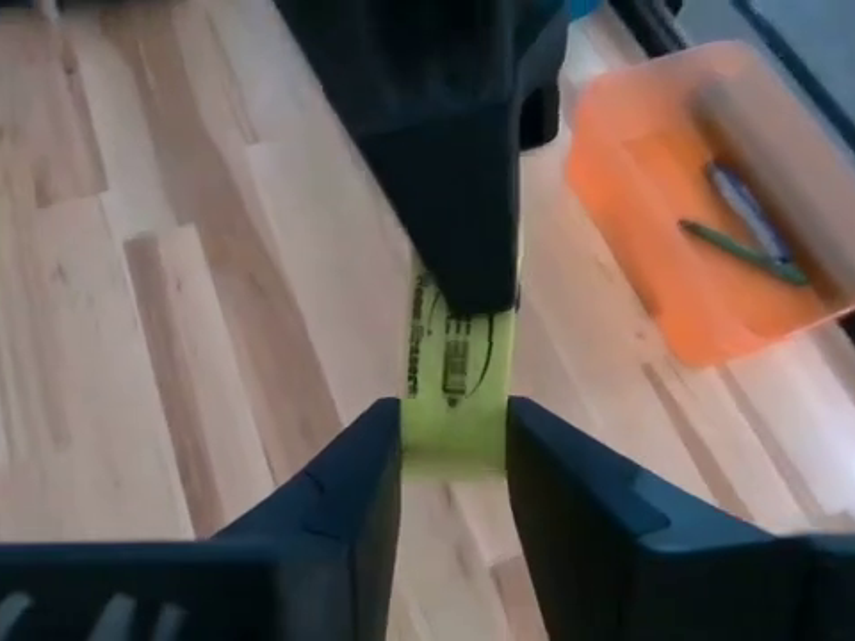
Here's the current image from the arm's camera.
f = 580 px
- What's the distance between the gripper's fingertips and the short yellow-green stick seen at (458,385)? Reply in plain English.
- I estimate 11 mm.
